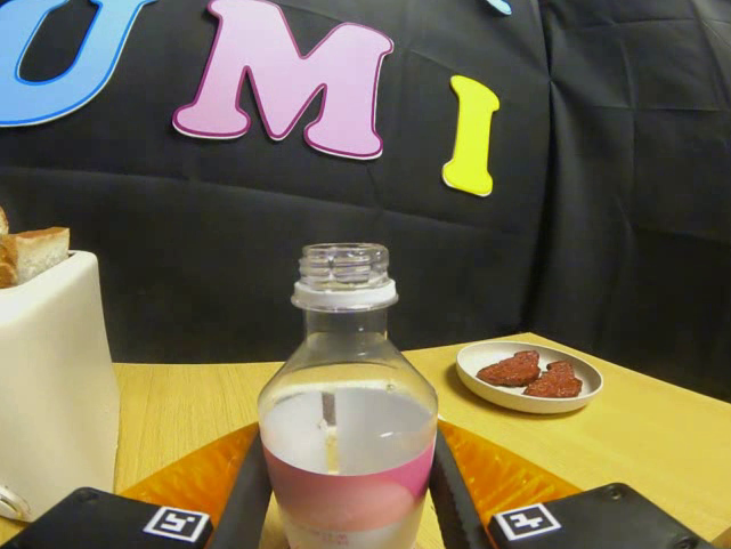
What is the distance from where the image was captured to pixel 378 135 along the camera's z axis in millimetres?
594

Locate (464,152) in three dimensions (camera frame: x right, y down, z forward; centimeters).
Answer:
(20.9, -29.3, 72.6)

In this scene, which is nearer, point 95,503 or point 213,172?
point 95,503

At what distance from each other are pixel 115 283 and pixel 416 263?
0.508 m

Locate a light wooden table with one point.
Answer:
(677, 439)

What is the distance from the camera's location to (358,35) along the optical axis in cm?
53.3

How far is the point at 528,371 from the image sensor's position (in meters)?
0.448

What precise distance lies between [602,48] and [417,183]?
0.949 m

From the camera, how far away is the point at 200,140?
0.436m

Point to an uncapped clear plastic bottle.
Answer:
(349,418)

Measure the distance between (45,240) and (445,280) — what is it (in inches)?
26.90

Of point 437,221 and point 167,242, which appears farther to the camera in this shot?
point 437,221

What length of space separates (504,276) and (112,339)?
0.835 meters

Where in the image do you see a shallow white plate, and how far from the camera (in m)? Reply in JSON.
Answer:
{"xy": [529, 377], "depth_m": 0.435}

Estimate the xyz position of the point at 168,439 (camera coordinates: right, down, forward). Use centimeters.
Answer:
(-16.7, 16.2, 25.7)

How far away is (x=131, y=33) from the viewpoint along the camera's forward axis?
33.4 cm

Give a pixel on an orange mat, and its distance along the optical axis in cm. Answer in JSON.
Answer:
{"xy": [512, 469], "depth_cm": 9.8}

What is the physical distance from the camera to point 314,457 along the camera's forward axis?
0.325ft

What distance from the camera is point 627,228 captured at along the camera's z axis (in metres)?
0.817

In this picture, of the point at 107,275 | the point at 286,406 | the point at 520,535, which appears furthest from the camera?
the point at 107,275

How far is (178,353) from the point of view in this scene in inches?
18.37
